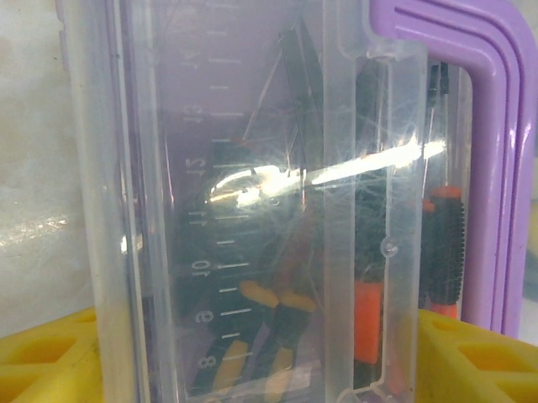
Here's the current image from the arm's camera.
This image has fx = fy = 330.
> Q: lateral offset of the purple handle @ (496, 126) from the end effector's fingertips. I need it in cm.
6.5cm to the right
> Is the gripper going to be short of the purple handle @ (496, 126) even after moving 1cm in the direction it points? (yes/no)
yes
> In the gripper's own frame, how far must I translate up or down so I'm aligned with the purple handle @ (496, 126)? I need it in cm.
5.1cm up
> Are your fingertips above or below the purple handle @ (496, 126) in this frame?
below
